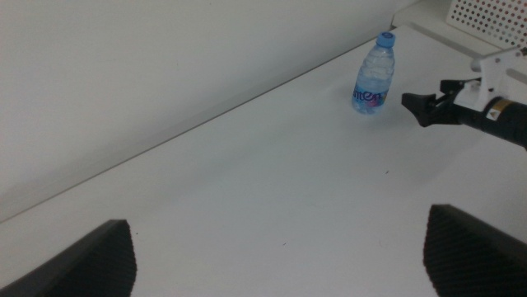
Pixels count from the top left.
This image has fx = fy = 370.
Compare the depth of the bottle at (372, 74) and the white perforated panel at (486, 16); which is closer to the camera? Answer in a sentence. Answer: The bottle is the nearer one.
Is the bottle at (372, 74) more than 4.3 cm in width? (yes/no) Answer: Yes.
Give an estimate of the overall length of the bottle at (372, 74). Answer in a sentence. Answer: It's 15.5 cm long.
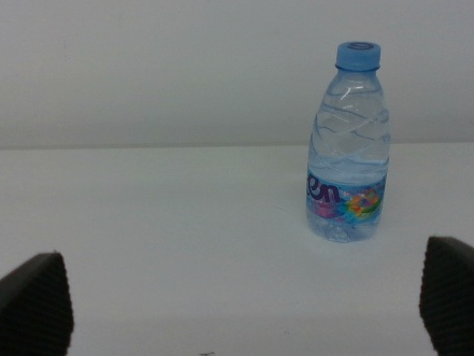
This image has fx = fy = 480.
Is the blue cap at (359, 54) more than 2 cm in width? (yes/no) Answer: Yes.
